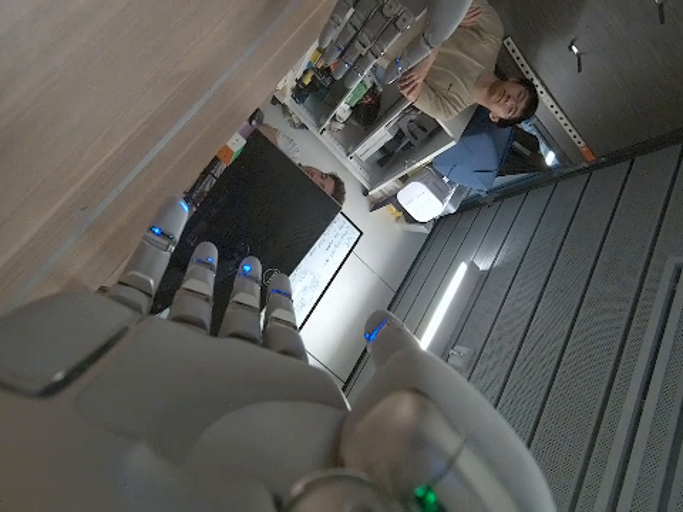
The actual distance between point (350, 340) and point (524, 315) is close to 121 centimeters.
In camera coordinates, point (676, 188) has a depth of 158 centimeters.
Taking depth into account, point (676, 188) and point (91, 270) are 218 centimeters apart.
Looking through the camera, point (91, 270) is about 44 centimeters away.
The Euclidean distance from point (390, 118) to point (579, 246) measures 124 centimeters.
